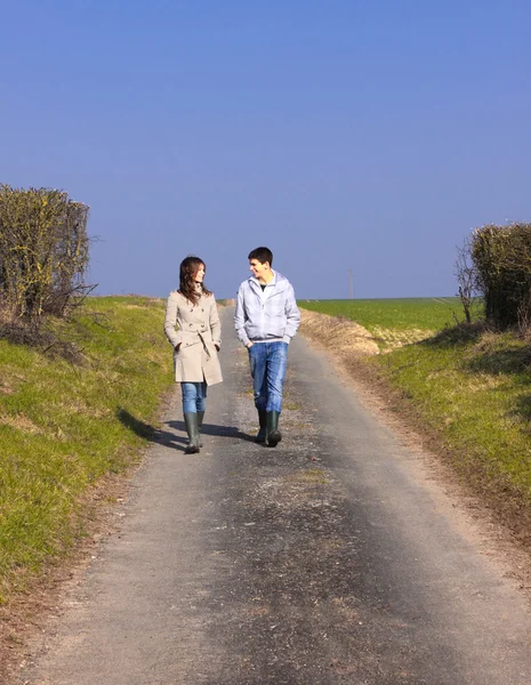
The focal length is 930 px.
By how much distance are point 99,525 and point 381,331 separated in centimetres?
2917

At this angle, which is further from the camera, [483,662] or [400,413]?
[400,413]

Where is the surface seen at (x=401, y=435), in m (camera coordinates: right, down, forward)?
(2.02, 1.38, 13.76)

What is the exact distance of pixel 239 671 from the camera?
5.06 metres

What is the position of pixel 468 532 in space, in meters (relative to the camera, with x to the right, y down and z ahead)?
(1.80, 1.69, 8.22)

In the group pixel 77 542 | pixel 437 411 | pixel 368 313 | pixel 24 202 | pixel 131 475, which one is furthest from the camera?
pixel 368 313

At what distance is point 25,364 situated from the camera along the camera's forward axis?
15719 mm

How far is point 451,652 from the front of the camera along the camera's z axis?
5.34m

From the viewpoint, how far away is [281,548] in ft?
24.5

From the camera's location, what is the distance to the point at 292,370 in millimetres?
22562

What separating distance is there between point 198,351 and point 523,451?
4215 mm

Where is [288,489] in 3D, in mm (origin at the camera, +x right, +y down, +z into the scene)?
(237, 1524, 9617)

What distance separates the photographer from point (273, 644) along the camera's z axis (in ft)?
17.8

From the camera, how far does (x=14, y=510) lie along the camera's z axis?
317 inches

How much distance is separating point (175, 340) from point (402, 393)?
7397 mm

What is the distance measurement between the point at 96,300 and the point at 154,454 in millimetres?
29687

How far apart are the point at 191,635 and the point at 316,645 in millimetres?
777

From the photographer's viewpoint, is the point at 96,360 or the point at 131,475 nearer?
the point at 131,475

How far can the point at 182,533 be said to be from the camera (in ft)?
26.3

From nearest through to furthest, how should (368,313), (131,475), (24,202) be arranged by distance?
(131,475)
(24,202)
(368,313)

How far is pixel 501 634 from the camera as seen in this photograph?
5652 millimetres

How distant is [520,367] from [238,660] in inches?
525

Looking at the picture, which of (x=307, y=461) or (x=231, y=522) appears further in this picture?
(x=307, y=461)
